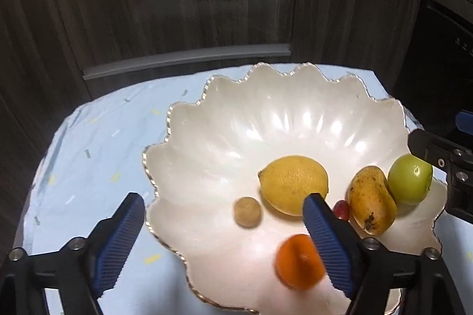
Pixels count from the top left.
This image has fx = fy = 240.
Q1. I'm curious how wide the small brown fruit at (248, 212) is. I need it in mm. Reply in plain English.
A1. A gripper closing on the small brown fruit at (248, 212) needs an opening of about 26 mm.

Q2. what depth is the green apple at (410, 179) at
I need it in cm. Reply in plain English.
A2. In camera coordinates, the green apple at (410, 179) has a depth of 15.5 cm.

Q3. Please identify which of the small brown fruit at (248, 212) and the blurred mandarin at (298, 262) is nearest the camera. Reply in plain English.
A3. Comparing how far the small brown fruit at (248, 212) and the blurred mandarin at (298, 262) are from the camera, the nearer is the blurred mandarin.

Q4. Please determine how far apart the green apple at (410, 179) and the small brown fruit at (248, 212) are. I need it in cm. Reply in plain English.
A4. As the crow flies, the green apple at (410, 179) to the small brown fruit at (248, 212) is 14.8 cm.

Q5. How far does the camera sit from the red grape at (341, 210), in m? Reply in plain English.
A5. The red grape at (341, 210) is at a depth of 0.191 m.

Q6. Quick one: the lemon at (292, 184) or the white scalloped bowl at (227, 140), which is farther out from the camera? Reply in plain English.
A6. Of the white scalloped bowl at (227, 140) and the lemon at (292, 184), the one with the larger depth is the white scalloped bowl.

